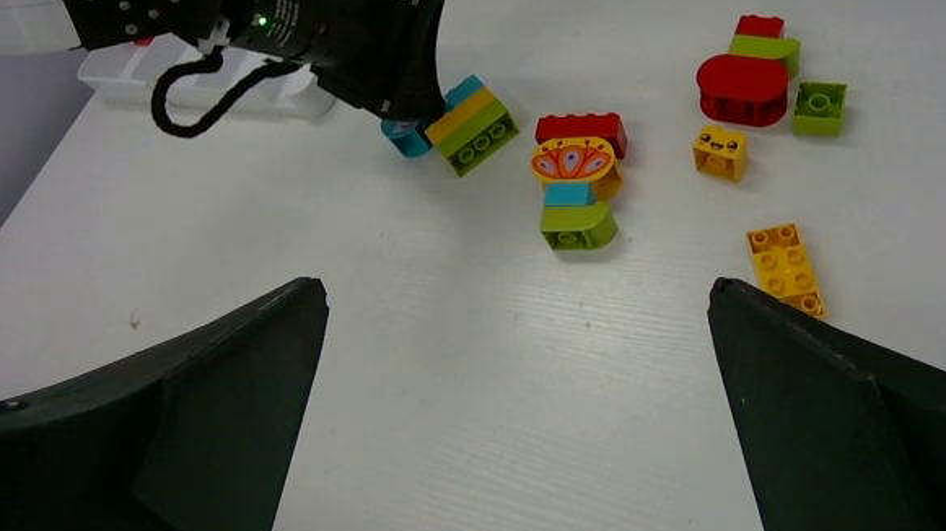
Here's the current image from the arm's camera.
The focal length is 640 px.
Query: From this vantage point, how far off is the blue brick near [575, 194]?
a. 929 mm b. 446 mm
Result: b.
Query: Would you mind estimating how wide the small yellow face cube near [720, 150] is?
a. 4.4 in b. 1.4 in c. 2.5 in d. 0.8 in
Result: b.
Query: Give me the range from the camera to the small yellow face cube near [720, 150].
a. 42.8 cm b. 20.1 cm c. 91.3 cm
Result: a.
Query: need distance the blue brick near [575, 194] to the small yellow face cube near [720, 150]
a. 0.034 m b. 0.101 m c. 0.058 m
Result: b.
